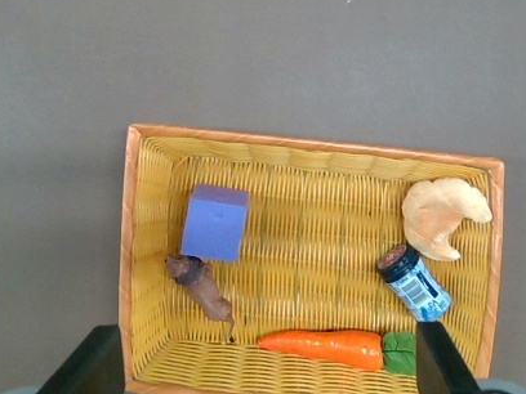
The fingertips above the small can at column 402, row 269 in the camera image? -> Nope.
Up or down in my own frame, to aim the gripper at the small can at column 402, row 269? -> For pointing at the small can at column 402, row 269, the required vertical shift in the tool frame is down.
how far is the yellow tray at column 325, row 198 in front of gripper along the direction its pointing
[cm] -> 41.0 cm forward.
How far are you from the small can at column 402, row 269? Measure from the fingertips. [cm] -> That's about 40.1 cm.
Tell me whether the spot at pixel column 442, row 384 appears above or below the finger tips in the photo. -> The spot at pixel column 442, row 384 appears below the finger tips in the photo.
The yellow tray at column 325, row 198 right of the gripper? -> Yep.
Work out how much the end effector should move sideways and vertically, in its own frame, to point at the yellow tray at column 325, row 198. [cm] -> The gripper should go 3.9 cm right and 4.6 cm down.
